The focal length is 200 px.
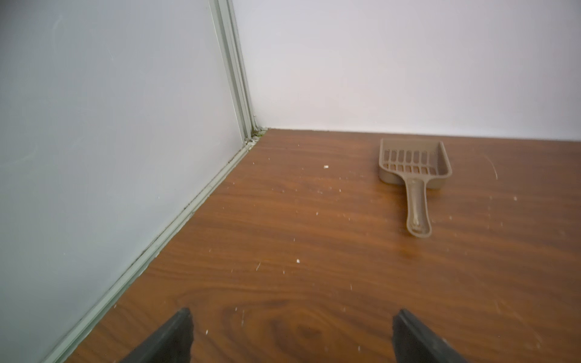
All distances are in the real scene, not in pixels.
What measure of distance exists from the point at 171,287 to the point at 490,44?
55.8cm

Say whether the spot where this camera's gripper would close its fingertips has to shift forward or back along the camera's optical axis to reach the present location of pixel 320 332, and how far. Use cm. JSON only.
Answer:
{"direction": "forward", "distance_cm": 6.9}

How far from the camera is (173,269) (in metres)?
0.22

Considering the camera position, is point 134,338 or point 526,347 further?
point 134,338

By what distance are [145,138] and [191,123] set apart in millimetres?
88

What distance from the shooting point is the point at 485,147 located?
34.2 centimetres

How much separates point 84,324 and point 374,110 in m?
0.53

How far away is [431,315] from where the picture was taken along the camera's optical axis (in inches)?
6.45

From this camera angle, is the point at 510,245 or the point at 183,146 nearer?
the point at 510,245

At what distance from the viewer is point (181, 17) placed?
0.32 meters

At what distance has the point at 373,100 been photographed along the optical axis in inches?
16.19

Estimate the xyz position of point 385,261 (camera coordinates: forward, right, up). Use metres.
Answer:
(0.203, 0.095, -0.067)

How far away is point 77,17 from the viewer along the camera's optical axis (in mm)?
208

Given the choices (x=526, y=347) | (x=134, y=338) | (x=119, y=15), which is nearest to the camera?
(x=526, y=347)

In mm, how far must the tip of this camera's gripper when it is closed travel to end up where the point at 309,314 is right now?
95

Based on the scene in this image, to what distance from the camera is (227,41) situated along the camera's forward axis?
401 millimetres

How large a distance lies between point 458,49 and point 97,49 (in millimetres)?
516

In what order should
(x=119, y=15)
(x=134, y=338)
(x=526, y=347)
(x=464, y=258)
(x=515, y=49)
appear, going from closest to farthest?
(x=526, y=347) < (x=134, y=338) < (x=464, y=258) < (x=119, y=15) < (x=515, y=49)

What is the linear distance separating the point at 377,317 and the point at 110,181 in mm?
324

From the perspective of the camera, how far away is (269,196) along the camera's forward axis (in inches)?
11.75

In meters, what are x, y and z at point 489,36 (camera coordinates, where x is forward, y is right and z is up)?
(0.325, 0.318, 0.230)

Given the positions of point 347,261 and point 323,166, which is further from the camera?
point 323,166

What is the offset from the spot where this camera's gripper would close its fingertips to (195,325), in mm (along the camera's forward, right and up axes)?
(82, -82, -60)

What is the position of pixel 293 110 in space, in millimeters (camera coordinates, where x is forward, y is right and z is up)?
(467, 9, 170)

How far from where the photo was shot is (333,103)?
0.43 metres

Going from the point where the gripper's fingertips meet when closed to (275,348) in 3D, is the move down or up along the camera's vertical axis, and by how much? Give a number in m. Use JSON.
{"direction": "down", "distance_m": 0.066}

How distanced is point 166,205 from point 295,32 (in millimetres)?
373
